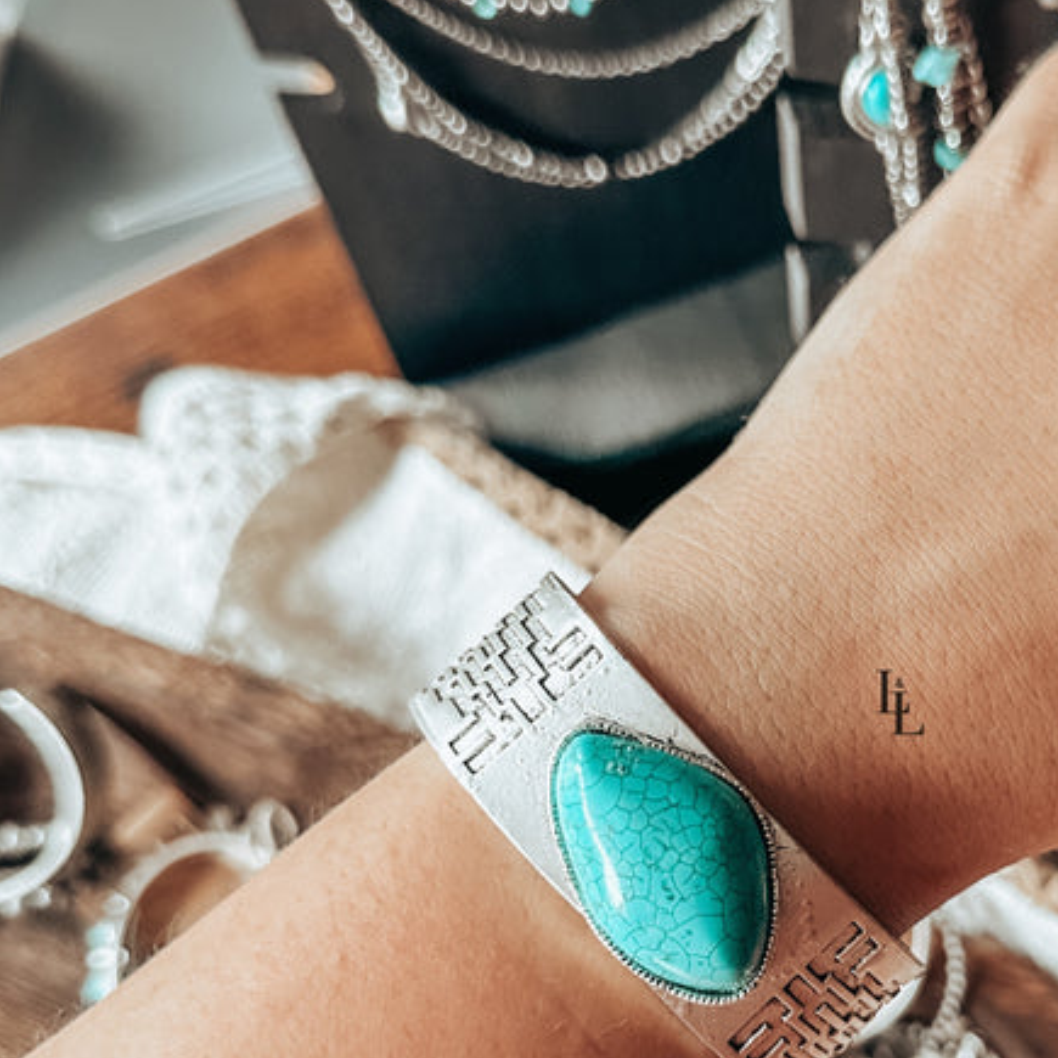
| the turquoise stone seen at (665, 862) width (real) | 2.0 cm |
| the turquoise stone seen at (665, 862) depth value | 19.0 cm |
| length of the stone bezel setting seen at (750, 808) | 3.3 cm |
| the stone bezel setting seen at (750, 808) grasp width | 2.2 cm |
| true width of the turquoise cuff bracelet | 2.1 cm |
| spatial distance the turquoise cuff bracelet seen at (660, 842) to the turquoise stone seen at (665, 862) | 0.2 cm |
